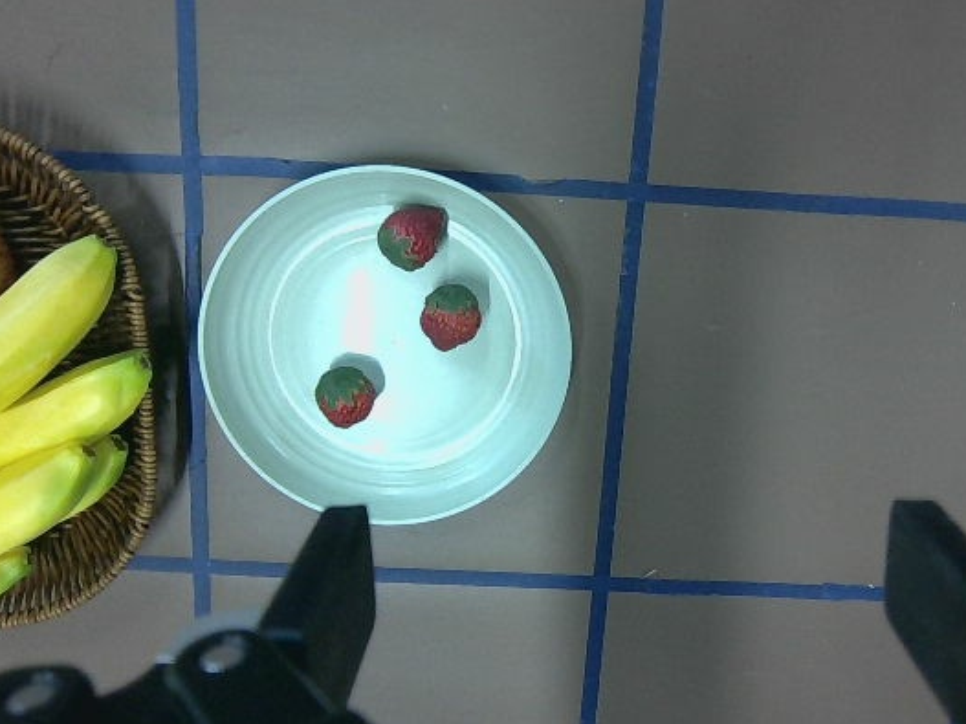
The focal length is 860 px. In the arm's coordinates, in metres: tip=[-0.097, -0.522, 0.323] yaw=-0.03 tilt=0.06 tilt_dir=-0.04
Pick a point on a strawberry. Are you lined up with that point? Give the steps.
Strawberry: pixel (411, 235)
Going straight down, the gripper lands at: (567, 264)
Offset right in the image ≈ -0.079 m
Offset up in the image ≈ 0.023 m
Image right, in the arm's axes = (cos(yaw), sin(yaw)) = (cos(-0.03), sin(-0.03)) = (1.000, -0.030)
Image up, in the arm's axes = (-sin(yaw), cos(yaw)) = (0.030, 1.000)
Move = offset right × image right + offset up × image up = -0.079 × (1.000, -0.030) + 0.023 × (0.030, 1.000) = (-0.078, 0.025) m
Target = tip + move = (-0.097, -0.522) + (-0.078, 0.025) = (-0.175, -0.497) m
Distance to move = √((-0.078)² + 0.025²) = 0.082 m
Lined up (within 0.02 m)? 0.082 ≥ 0.02, so no
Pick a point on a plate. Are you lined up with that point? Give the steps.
Plate: pixel (301, 299)
Going straight down, the gripper lands at: (567, 264)
Offset right in the image ≈ -0.145 m
Offset up in the image ≈ -0.015 m
Image right, in the arm's axes = (cos(yaw), sin(yaw)) = (cos(-0.03), sin(-0.03)) = (1.000, -0.030)
Image up, in the arm's axes = (-sin(yaw), cos(yaw)) = (0.030, 1.000)
Move = offset right × image right + offset up × image up = -0.145 × (1.000, -0.030) + (-0.015) × (0.030, 1.000) = (-0.145, -0.011) m
Target = tip + move = (-0.097, -0.522) + (-0.145, -0.011) = (-0.242, -0.533) m
Distance to move = √((-0.145)² + (-0.011)²) = 0.145 m
Lined up (within 0.02 m)? 0.145 ≥ 0.02, so no
